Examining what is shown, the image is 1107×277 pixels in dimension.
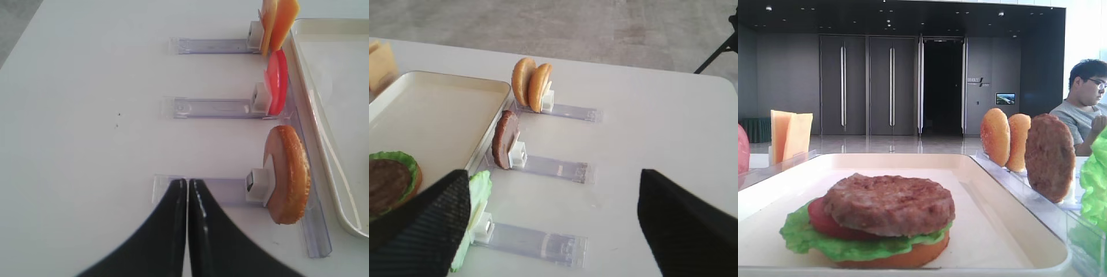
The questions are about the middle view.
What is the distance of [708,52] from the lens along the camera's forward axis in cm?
248.3

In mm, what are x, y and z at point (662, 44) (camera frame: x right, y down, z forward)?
(984, -771, 2591)

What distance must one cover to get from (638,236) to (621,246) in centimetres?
2.9

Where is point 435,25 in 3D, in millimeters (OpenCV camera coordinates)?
(-1224, -1054, 2894)

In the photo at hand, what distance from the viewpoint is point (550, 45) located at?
2.592m

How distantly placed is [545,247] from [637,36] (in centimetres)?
269.8

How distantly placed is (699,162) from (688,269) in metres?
0.438

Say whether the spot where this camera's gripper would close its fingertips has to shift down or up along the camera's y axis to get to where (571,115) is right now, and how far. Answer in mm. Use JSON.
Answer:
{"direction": "up", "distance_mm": 52}

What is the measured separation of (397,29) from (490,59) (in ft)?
8.739

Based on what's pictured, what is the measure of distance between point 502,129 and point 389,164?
17.5 cm

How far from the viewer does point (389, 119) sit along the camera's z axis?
547 mm

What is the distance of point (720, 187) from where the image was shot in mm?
434

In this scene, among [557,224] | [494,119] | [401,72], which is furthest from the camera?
[401,72]

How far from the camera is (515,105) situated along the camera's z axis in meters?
0.560

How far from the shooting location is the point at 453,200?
10.3 cm

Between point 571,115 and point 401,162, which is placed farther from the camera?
point 571,115

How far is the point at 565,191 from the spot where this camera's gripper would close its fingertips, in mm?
312

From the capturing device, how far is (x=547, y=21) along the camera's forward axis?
2964 millimetres

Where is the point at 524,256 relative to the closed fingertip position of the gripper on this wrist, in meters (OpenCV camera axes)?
(-0.039, 0.136, 0.234)

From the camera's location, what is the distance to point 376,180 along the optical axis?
39.3 centimetres

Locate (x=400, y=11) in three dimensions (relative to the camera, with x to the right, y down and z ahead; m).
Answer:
(-1.725, -1.304, 3.154)

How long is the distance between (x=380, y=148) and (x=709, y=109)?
623mm

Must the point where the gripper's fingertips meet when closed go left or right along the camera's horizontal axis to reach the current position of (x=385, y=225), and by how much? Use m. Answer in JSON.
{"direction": "left", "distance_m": 0.045}

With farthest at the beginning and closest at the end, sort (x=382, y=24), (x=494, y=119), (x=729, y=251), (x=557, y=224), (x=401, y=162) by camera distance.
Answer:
(x=382, y=24) > (x=494, y=119) > (x=401, y=162) > (x=557, y=224) > (x=729, y=251)

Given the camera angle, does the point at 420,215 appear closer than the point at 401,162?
Yes

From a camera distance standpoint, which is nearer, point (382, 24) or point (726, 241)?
point (726, 241)

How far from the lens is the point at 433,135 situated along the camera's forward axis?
0.514 m
